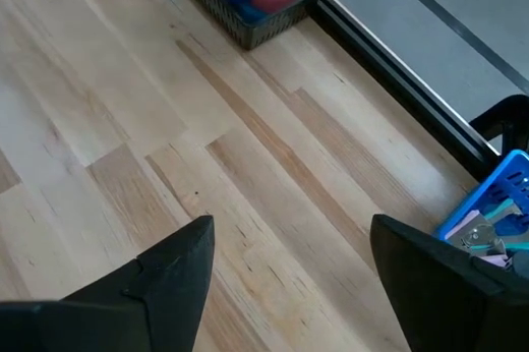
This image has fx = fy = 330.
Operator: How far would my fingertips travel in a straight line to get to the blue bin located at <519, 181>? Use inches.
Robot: 10 inches
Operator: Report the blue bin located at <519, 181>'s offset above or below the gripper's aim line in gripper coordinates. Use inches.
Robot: 2 inches down
